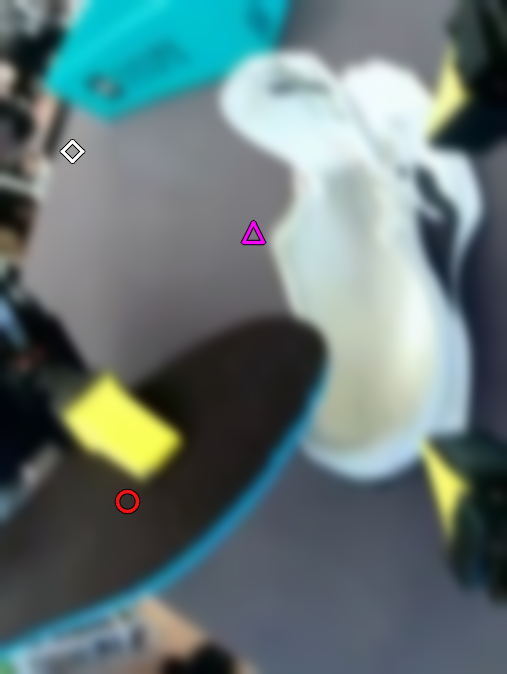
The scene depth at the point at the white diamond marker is 26.1in.
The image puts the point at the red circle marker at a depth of 4.8in.
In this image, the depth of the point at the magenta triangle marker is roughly 14.0in.
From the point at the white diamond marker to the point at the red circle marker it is 29.5in.
